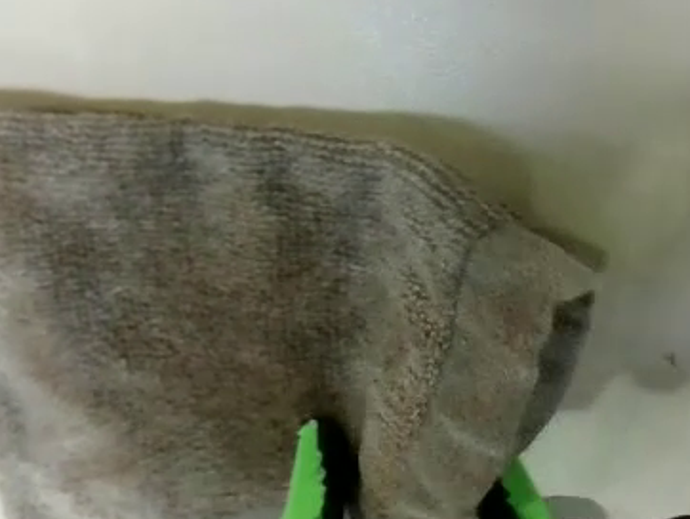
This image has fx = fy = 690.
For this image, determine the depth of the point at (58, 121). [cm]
13.7 cm
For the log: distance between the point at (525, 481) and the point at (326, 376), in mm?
45 mm
